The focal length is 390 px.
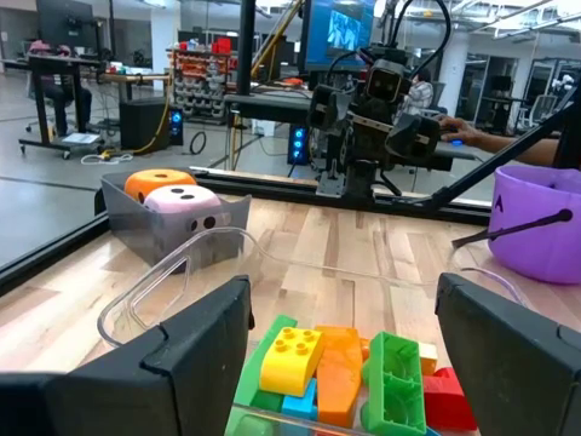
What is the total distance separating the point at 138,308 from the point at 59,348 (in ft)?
0.263

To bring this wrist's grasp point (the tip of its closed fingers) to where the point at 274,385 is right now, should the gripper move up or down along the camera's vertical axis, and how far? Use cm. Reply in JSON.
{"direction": "down", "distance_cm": 9.4}

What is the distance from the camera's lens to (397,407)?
0.246 m

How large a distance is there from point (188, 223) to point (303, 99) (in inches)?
35.54

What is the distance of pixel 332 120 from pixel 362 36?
906 millimetres

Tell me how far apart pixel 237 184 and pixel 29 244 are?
2.142 meters

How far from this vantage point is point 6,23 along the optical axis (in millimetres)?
4998

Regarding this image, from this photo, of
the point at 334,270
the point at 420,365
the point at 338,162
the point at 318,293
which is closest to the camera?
the point at 420,365

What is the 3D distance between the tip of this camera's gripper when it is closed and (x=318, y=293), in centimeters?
35.9

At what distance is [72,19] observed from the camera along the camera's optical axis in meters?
3.680

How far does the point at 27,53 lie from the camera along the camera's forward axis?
11.891 feet

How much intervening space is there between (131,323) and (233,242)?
0.592 feet

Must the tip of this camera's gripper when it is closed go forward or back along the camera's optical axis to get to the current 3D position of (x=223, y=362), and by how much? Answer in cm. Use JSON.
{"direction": "back", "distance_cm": 2.6}

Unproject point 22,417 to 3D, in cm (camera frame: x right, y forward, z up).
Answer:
(-2.5, 3.8, -1.9)

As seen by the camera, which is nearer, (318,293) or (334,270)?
(318,293)

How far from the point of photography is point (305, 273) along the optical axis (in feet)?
1.665

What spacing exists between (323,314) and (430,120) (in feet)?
1.001

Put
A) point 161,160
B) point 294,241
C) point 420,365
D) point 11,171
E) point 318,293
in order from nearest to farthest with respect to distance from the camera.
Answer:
1. point 420,365
2. point 318,293
3. point 294,241
4. point 11,171
5. point 161,160

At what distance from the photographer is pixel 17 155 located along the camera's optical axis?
391.3 centimetres

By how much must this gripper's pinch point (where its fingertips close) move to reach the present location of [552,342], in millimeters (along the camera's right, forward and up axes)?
(29, -44, -1)

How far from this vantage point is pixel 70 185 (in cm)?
329.6

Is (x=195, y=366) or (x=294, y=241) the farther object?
(x=294, y=241)

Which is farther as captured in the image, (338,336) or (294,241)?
(294,241)

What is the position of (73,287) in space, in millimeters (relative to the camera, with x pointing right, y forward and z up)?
(-237, 438, -76)

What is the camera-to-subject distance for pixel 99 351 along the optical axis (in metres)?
0.343

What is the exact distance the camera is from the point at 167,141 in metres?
4.520

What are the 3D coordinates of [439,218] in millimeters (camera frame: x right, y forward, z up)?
(283, 728, -1)
